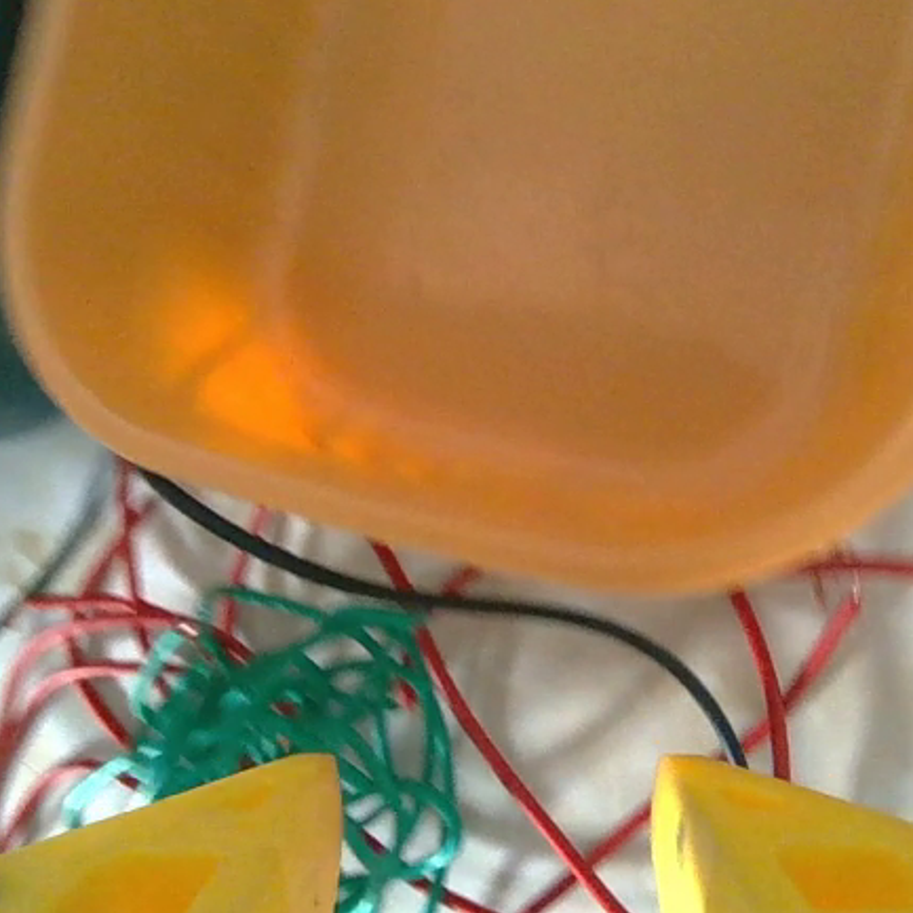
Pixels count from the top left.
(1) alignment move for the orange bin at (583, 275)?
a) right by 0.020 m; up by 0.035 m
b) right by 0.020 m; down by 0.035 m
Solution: a)
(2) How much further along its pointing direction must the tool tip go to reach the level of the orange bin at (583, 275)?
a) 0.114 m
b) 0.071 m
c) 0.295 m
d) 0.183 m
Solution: a)
